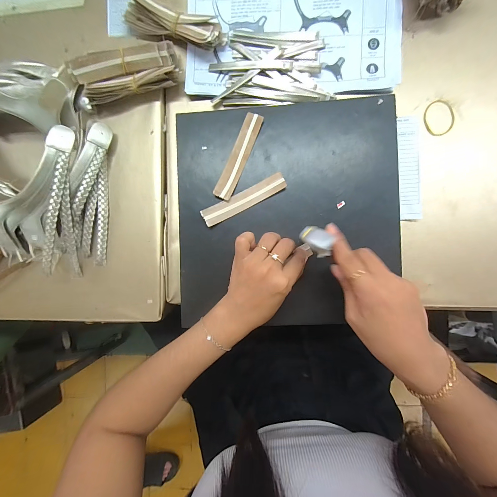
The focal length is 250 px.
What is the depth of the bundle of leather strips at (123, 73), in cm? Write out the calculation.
Edges: (77, 83), (177, 57)
True span ≈ 14.6 cm
Apparent span = √((177 − 77)² + (83 − 57)²) = 103 px
Depth = focal length × true span ÷ apparent span = 250 × 14.6 ÷ 103 = 35.4 cm
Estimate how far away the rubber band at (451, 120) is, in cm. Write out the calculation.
Edges: (439, 98), (439, 137)
True span ≈ 5.3 cm
Apparent span = 137 − 98 = 39 px
Depth = focal length × true span ÷ apparent span = 250 × 5.3 ÷ 39 = 34.0 cm
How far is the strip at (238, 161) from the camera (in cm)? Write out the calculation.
Edges: (257, 114), (220, 199)
True span ≈ 12.7 cm
Apparent span = √((257 − 220)² + (199 − 114)²) = 93 px
Depth = focal length × true span ÷ apparent span = 250 × 12.7 ÷ 93 = 34.1 cm
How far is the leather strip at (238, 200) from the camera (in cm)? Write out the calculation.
Edges: (203, 220), (284, 179)
True span ≈ 12.4 cm
Apparent span = √((284 − 203)² + (220 − 179)²) = 91 px
Depth = focal length × true span ÷ apparent span = 250 × 12.4 ÷ 91 = 34.1 cm
